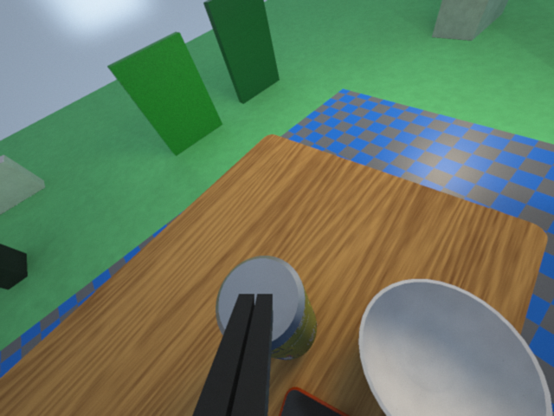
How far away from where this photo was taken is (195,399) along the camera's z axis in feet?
0.754

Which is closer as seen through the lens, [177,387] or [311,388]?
[311,388]

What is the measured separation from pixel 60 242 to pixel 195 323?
6.235 feet

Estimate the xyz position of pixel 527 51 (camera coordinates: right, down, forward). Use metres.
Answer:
(1.863, -1.162, 1.646)

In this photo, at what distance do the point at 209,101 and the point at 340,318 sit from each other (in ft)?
6.359

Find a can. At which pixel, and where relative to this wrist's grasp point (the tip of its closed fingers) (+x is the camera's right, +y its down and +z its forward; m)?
[284,302], offset (0.013, 0.024, 0.060)

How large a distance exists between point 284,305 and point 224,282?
0.049 metres

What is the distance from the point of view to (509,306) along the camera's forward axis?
0.717 ft

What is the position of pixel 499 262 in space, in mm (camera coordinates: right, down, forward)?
(244, 59, 242)

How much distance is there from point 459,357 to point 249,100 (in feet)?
7.562

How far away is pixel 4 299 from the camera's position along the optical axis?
135.3cm

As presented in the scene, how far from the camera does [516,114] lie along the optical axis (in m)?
1.322

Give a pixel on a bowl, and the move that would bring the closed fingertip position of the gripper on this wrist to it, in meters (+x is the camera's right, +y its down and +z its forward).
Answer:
[447, 355], offset (0.166, 0.097, 0.115)

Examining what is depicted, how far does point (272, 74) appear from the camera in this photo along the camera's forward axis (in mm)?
2156

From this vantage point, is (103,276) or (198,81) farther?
(198,81)

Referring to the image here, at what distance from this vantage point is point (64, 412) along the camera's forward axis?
250 mm

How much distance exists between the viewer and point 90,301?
327mm

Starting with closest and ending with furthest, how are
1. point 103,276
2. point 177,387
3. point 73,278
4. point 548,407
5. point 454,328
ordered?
point 548,407 → point 454,328 → point 177,387 → point 103,276 → point 73,278

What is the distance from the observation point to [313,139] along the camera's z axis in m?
0.429
